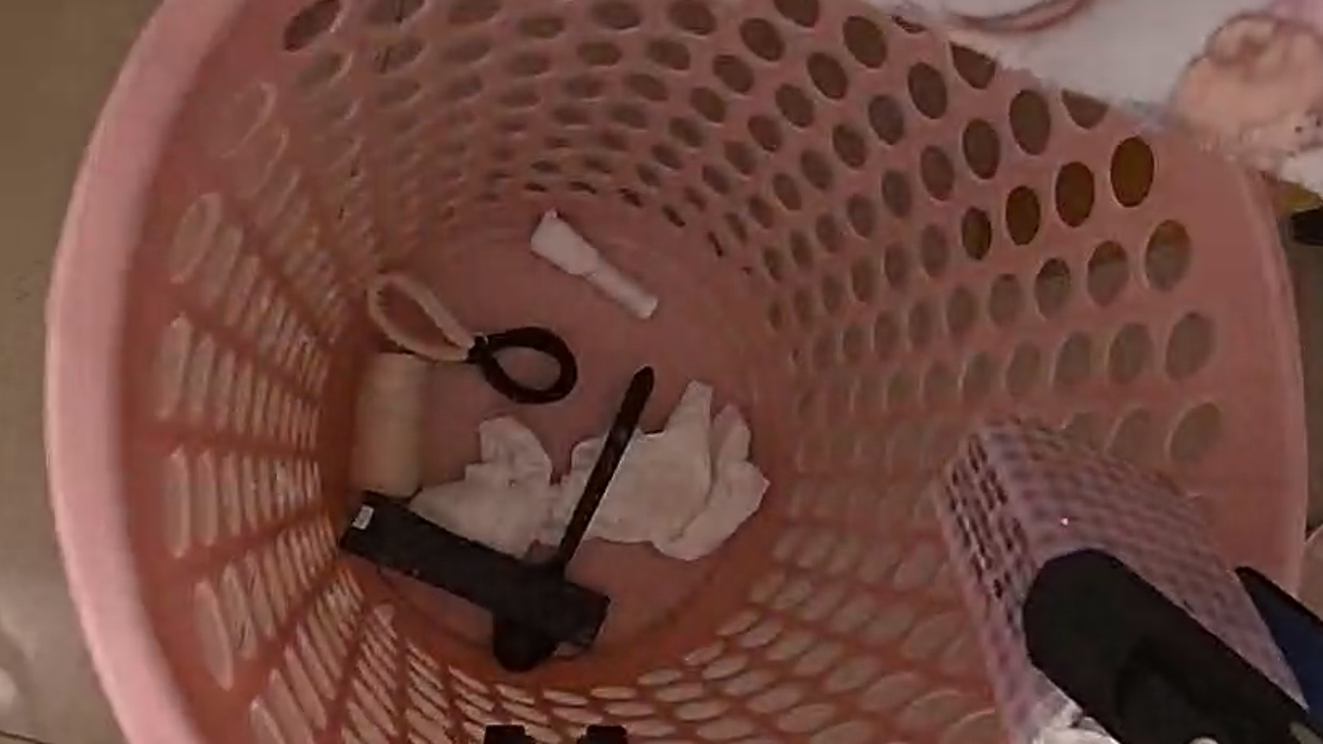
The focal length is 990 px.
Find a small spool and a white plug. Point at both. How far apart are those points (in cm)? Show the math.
Small spool: at (395, 427), depth ≈ 32.9 cm
White plug: at (588, 261), depth ≈ 34.4 cm
Gap across the image ≈ 8.9 cm
Depth gap = 34.4 − 32.9 = 1.5 cm
Straight-line distance = √(gap across the image² + depth gap²) = √(8.9² + 1.5²) = 9.0 cm
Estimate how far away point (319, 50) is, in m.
0.16
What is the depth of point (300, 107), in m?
0.17
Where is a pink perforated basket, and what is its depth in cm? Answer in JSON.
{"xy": [169, 422], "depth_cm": 14.5}
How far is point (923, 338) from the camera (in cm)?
28.3
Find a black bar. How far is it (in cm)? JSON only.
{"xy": [478, 574], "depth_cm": 34.2}
